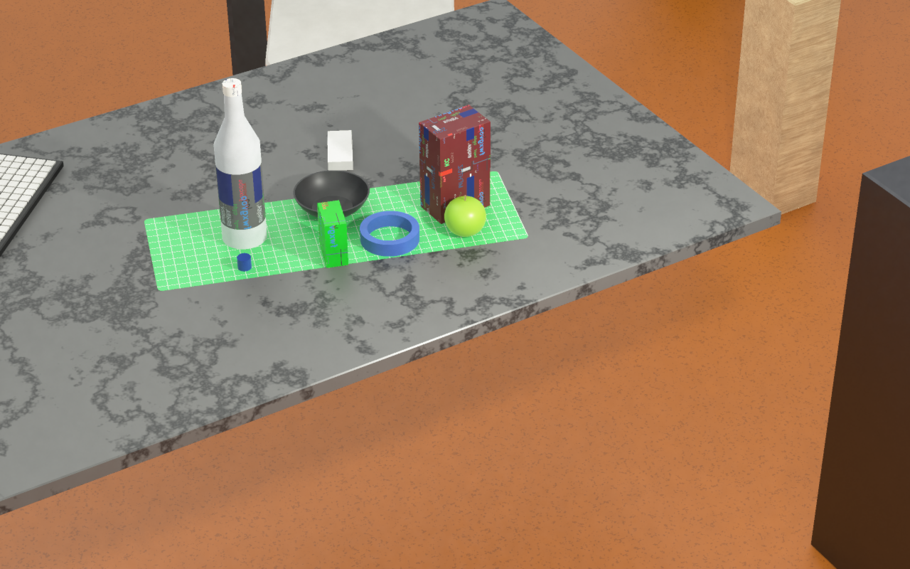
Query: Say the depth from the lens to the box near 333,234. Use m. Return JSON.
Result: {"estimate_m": 3.24}
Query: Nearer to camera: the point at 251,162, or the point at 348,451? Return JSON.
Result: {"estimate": "point at 251,162"}
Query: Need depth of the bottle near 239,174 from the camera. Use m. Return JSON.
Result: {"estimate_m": 3.23}
